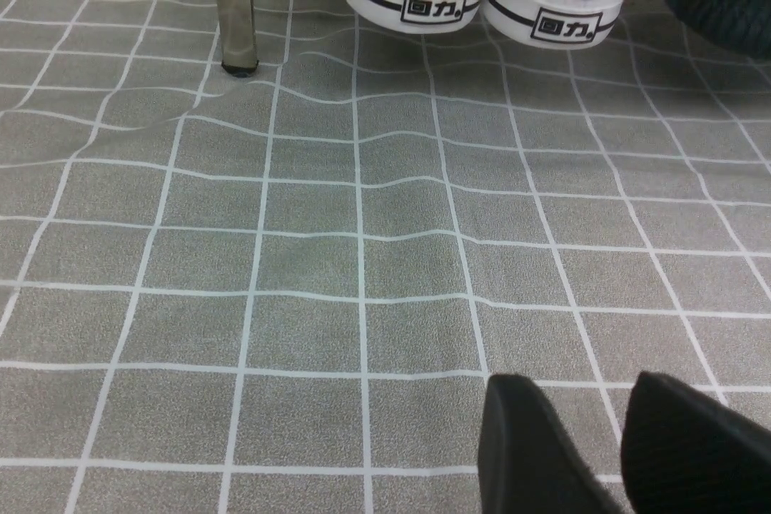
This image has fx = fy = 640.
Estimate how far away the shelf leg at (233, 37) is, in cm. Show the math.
Physical span ≈ 2.3 cm
Opposite edges: (220, 39), (255, 36)
Apparent span = sqrt((255 - 220)^2 + (39 - 36)^2) = 35 px
Distance = focal length * physical span / apparent span = 640 * 2.3 / 35 = 42.1 cm
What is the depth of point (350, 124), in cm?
39.5
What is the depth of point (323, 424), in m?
0.249
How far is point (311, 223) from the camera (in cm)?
32.9
